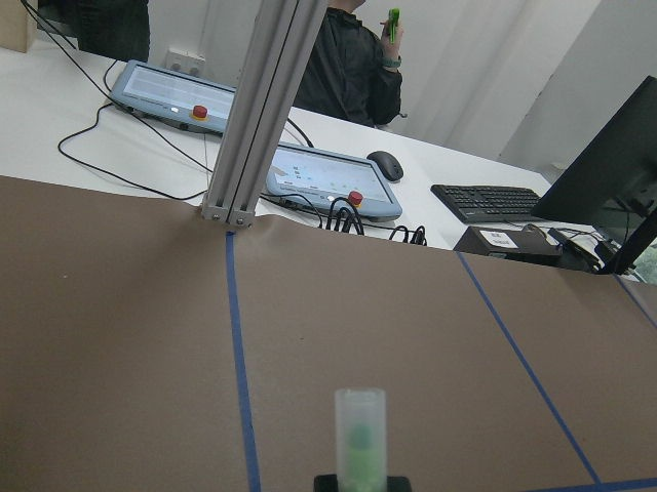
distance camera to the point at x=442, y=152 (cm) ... 149.0
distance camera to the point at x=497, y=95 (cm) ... 233.8
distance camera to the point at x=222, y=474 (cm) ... 38.8
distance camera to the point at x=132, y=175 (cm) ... 82.4
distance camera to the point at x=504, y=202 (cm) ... 129.9
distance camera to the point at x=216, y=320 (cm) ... 50.7
